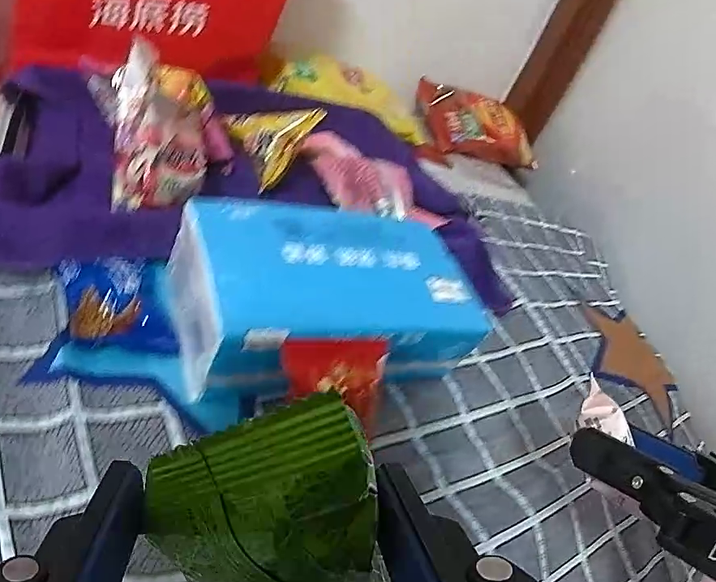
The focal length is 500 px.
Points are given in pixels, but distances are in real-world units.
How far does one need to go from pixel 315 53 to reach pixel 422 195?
0.856ft

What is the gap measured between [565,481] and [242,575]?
0.252 metres

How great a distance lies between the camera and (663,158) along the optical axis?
0.575 metres

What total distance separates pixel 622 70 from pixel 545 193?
0.240 m

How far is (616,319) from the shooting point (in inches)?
19.52

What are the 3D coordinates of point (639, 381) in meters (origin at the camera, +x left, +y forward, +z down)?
(-0.275, 0.419, 0.076)

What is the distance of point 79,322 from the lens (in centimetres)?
20.6

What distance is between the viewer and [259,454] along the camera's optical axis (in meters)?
0.100

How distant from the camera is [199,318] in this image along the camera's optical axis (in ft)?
0.686

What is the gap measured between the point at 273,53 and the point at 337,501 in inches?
19.68

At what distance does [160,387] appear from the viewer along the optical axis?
0.704ft

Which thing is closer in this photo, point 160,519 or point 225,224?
point 160,519

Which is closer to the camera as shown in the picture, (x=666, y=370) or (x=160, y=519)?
(x=160, y=519)

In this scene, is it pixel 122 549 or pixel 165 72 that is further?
pixel 165 72

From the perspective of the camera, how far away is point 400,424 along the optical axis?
0.871 feet

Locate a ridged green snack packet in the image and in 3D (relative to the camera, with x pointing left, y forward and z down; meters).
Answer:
(274, 511), at (0.016, 0.095, 0.046)

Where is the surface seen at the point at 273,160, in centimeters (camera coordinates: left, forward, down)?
(5.7, 34.2, -9.3)

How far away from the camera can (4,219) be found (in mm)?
197
